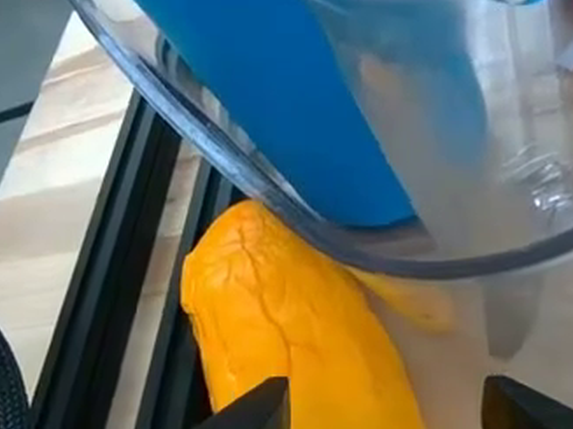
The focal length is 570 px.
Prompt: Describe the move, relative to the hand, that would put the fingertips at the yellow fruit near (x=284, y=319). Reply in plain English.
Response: Move 0.9 inches left, 0.1 inches up and 1.4 inches forward.

